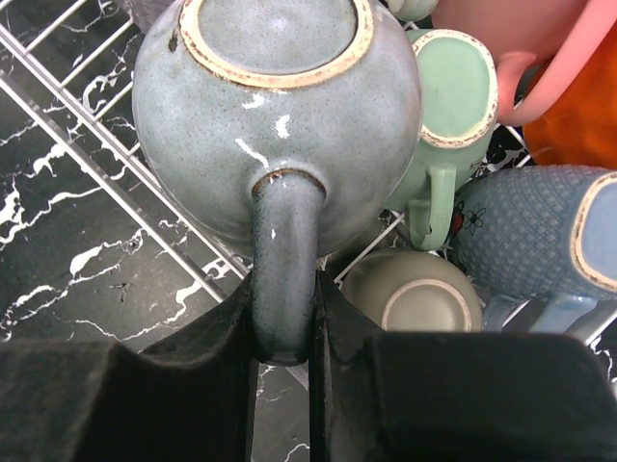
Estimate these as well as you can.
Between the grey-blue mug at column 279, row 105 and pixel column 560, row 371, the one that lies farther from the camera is the grey-blue mug at column 279, row 105.
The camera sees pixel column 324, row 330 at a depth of 0.086 meters.
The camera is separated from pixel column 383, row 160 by 0.105 meters.
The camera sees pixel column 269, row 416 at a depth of 0.261 meters.
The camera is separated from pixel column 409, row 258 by 0.176 meters.
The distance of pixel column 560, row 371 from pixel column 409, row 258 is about 0.146 meters.
